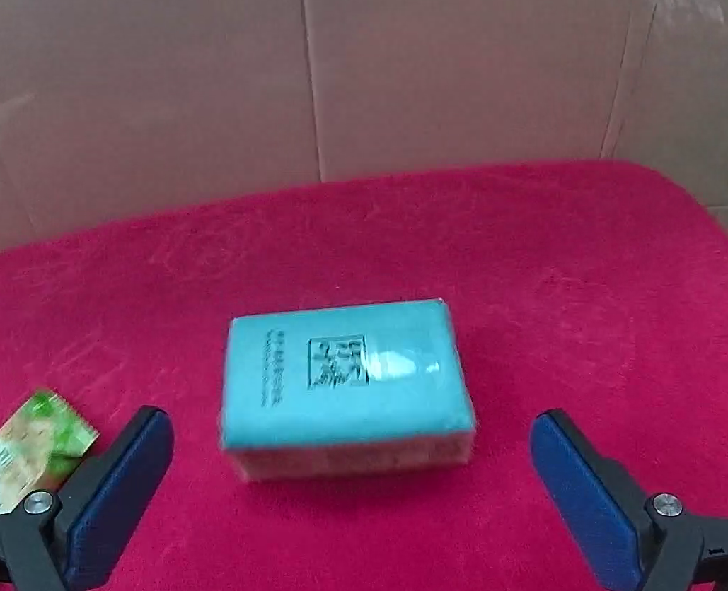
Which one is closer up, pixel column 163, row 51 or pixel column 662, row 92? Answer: Of the two, pixel column 163, row 51 and pixel column 662, row 92, the one nearest the camera is pixel column 163, row 51.
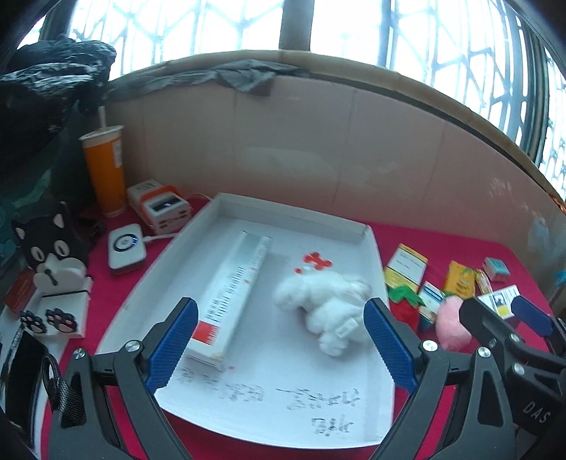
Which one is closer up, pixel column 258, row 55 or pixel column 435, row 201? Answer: Of the two, pixel column 258, row 55 and pixel column 435, row 201, the one nearest the camera is pixel column 258, row 55.
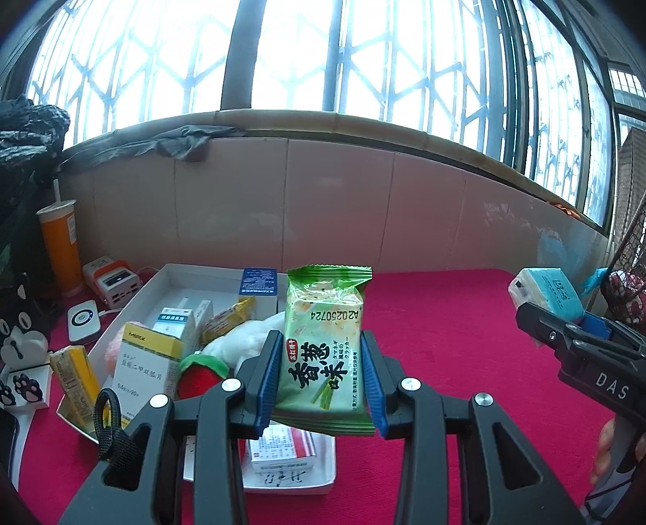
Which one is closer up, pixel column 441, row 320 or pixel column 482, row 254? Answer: Of the two, pixel column 441, row 320 and pixel column 482, row 254, the one nearest the camera is pixel column 441, row 320.
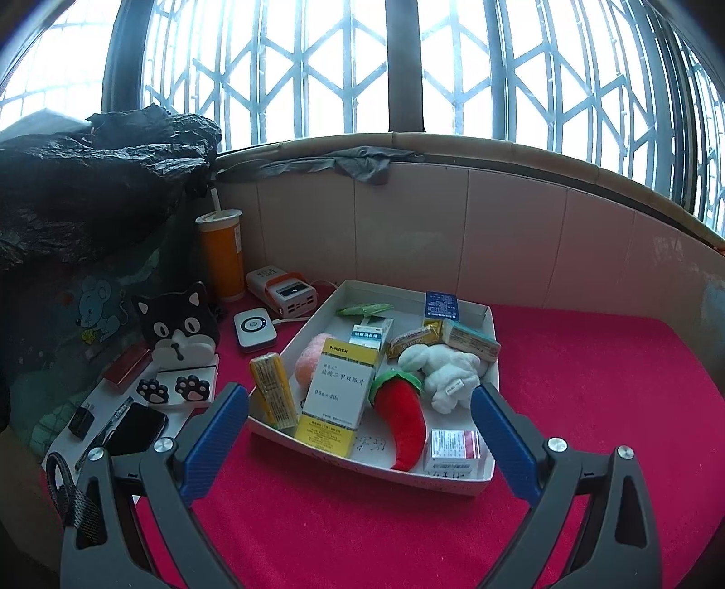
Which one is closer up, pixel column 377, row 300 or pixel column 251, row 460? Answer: Of the two, pixel column 377, row 300 and pixel column 251, row 460, the one nearest the camera is pixel column 251, row 460.
